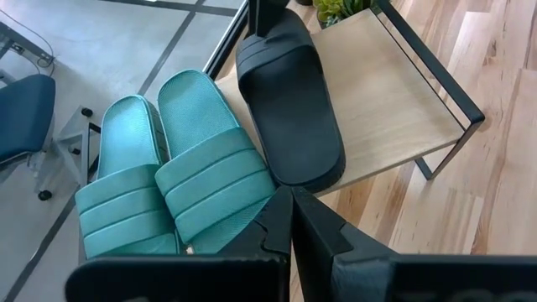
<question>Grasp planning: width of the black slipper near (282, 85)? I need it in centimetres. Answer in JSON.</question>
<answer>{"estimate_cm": 7.8}</answer>
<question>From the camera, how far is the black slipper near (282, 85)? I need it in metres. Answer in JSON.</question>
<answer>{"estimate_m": 0.275}</answer>
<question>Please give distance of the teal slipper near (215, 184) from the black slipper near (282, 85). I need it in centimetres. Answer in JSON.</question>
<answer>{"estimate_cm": 11.8}</answer>
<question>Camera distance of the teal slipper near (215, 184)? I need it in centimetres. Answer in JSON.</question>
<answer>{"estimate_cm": 24.8}</answer>
